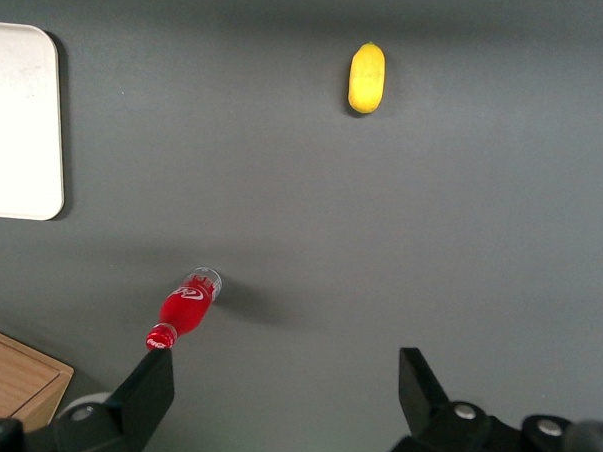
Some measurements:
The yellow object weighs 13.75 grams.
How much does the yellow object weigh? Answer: The yellow object weighs 13.75 grams.
how far between the spot at (241, 259) and the spot at (12, 383) Answer: ~36.9 cm.
I want the depth gap: how far behind the red bottle at (184, 309) is the white tray at (12, 122)? Answer: ~8.0 cm.
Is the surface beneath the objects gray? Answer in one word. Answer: Yes
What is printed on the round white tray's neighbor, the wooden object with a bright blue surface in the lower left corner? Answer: The wooden object is brown, not blue.
Compare the depth of the spot at (46, 442) and the spot at (244, 41). Which is farther? Answer: The spot at (244, 41).
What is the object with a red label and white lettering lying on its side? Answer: It is a small soda bottle.
